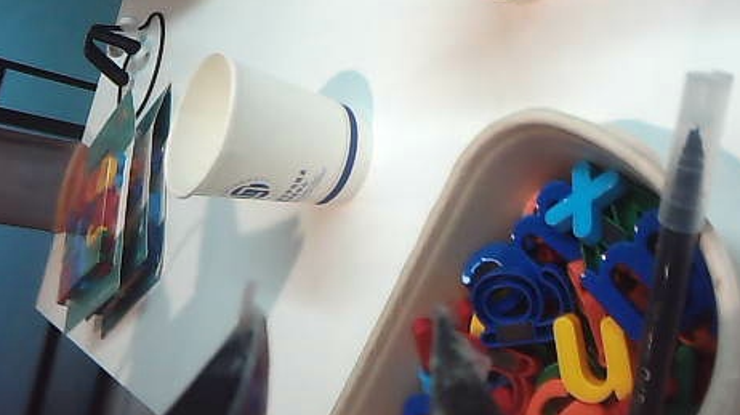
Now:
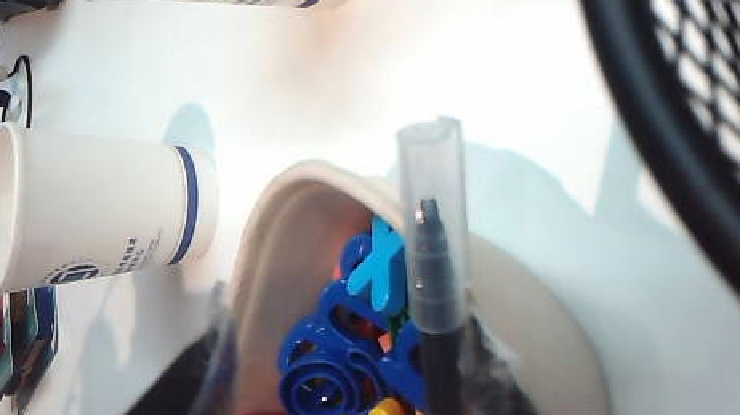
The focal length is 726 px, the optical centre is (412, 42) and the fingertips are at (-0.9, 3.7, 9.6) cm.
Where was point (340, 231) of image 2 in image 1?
[532, 179]
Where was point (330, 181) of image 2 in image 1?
[560, 125]
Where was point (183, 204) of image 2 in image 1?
[345, 151]
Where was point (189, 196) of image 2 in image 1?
[350, 146]
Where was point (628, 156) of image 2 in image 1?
out of view
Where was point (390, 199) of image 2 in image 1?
[624, 140]
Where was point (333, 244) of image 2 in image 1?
[524, 189]
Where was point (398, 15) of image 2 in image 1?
[592, 16]
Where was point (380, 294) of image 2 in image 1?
[582, 224]
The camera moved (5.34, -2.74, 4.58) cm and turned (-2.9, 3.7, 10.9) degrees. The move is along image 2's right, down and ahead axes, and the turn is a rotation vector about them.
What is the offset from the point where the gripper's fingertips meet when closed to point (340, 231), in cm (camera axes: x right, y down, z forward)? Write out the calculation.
Same point in image 1: (532, 179)
Lens distortion: small
Corrected for the turn = (532, 179) rotated by (2.9, -3.7, -10.9) degrees = (504, 120)
Shift in x = 504 - 340 = 164 px
Pixels from centre = 504 - 412 = 92 px
Depth = (focal length × move right - pixels from centre × move ahead) / shift = (726 × 5.34 - 92 × 4.58) / 164 = (3876.84 - 421.36) / 164 = 3455.48 / 164 = 21.1 cm
Right of the camera = (x - centre x) × depth / focal length = (340 - 412) × 21.1 / 726 = -2.1 cm
Down from the camera = (y - centre y) × depth / focal length = (231 - 42) × 21.1 / 726 = 5.5 cm
Offset = (right, down, depth) - fingertips = (-2.1, 5.5, 21.1) - (-0.9, 3.7, 9.6) = (-1.2, 1.8, 11.5) cm
If I closed now, would that point be between the fingertips? no
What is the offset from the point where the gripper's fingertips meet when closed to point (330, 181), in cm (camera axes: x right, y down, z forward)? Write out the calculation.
Same point in image 1: (560, 125)
Lens distortion: small
Corrected for the turn = (560, 125) rotated by (2.9, -3.7, -10.9) degrees = (521, 63)
Shift in x = 521 - 330 = 191 px
Pixels from centre = 521 - 412 = 109 px
Depth = (focal length × move right - pixels from centre × move ahead) / shift = (726 × 5.34 - 109 × 4.58) / 191 = (3876.84 - 499.22) / 191 = 3377.62 / 191 = 17.7 cm
Right of the camera = (x - centre x) × depth / focal length = (330 - 412) × 17.7 / 726 = -2.0 cm
Down from the camera = (y - centre y) × depth / focal length = (181 - 42) × 17.7 / 726 = 3.4 cm
Offset = (right, down, depth) - fingertips = (-2.0, 3.4, 17.7) - (-0.9, 3.7, 9.6) = (-1.1, -0.3, 8.1) cm
If I closed now, would that point be between the fingertips? no
